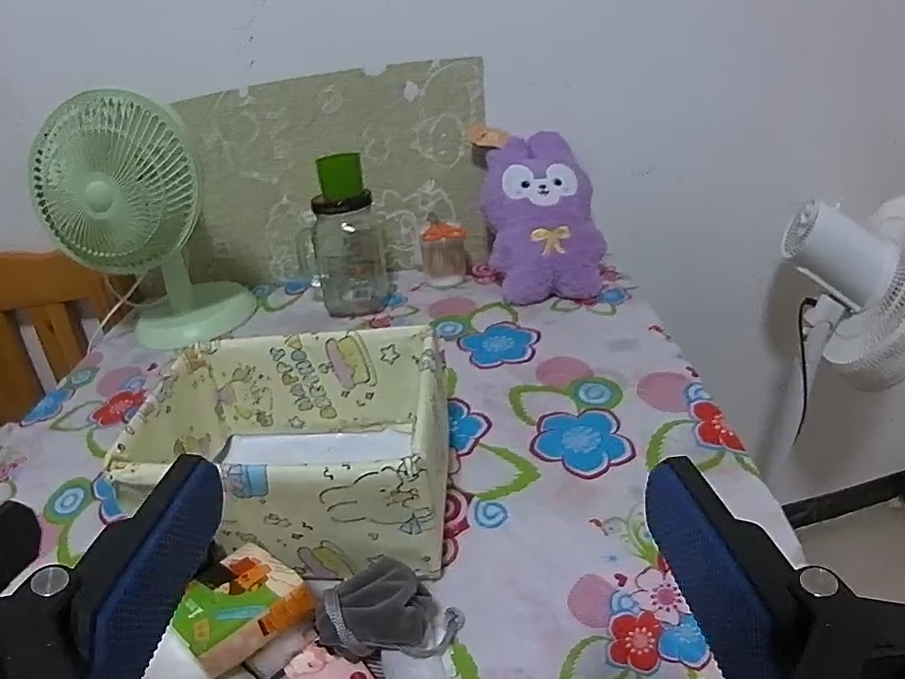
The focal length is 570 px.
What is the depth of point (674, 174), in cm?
73.6
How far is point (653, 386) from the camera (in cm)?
47.3
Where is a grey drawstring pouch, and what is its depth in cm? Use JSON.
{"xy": [378, 608], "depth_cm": 24.7}
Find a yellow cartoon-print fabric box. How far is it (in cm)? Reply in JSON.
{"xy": [307, 392], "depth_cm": 42.7}
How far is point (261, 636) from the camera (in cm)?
23.9
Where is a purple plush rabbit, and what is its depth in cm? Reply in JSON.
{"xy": [537, 192], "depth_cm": 65.1}
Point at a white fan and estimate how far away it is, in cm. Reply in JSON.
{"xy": [895, 275], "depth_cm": 55.9}
